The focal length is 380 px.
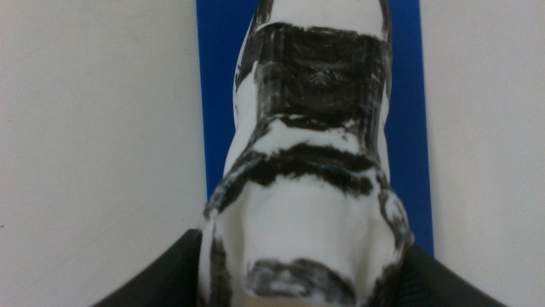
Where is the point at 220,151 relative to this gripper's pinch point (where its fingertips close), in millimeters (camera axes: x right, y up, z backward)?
(-27, 34, -45)

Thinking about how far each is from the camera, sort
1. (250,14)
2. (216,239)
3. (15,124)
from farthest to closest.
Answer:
(250,14)
(15,124)
(216,239)

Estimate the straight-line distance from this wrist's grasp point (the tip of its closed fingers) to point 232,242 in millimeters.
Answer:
41

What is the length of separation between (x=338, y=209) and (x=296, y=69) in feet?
0.12

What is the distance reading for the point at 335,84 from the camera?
0.10 metres

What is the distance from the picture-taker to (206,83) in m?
0.16

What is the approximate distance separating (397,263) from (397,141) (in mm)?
88

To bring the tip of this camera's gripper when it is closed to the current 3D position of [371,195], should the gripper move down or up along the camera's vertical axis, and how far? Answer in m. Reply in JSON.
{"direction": "up", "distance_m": 0.023}

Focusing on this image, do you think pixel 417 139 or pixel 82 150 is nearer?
pixel 82 150

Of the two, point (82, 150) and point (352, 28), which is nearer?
point (352, 28)

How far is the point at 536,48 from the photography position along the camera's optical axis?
18.5 centimetres

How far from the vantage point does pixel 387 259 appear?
0.294ft

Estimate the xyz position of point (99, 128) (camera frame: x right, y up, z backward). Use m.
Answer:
(-0.066, 0.011, -0.153)

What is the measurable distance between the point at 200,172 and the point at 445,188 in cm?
11.0

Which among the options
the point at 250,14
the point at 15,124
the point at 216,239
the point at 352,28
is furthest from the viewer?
the point at 250,14

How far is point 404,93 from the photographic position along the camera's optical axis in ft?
0.58

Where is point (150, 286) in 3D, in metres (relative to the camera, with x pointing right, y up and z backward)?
(-0.025, -0.028, -0.081)

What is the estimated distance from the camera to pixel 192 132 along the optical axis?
161 mm

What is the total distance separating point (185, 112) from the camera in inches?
6.34

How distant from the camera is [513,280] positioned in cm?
17.9

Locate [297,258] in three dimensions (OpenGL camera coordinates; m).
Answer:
(0.006, -0.021, -0.078)

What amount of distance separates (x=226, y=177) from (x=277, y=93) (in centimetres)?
2.4

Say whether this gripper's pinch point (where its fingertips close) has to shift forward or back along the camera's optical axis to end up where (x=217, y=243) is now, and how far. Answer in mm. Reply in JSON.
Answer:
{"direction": "back", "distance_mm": 35}

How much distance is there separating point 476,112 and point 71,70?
0.17 m

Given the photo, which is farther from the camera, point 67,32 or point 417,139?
point 417,139

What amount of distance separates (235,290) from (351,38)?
0.231 ft

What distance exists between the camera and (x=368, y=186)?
0.09 m
